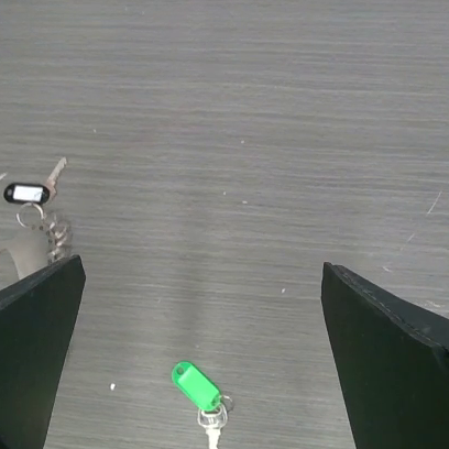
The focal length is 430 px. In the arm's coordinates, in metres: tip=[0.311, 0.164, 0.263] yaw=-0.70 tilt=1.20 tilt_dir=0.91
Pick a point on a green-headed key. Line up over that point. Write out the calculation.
Green-headed key: pixel (195, 384)
Spot straight below the gripper: (234, 331)
Error right in the image ~ -0.034 m
Error up in the image ~ -0.045 m
Image right, in the arm's axes = (cos(yaw), sin(yaw)) = (cos(-0.70), sin(-0.70)) = (0.765, -0.644)
Image up, in the arm's axes = (-sin(yaw), cos(yaw)) = (0.644, 0.765)
Move = error right * image right + error up * image up = -0.034 * (0.765, -0.644) + (-0.045) * (0.644, 0.765) = (-0.055, -0.013) m
Target = tip + move = (0.311, 0.164) + (-0.055, -0.013) = (0.256, 0.151) m
Length of the move = sqrt((-0.055)**2 + (-0.013)**2) = 0.057 m
Lined up before moving (within 0.02 m)? 0.057 >= 0.02, so no
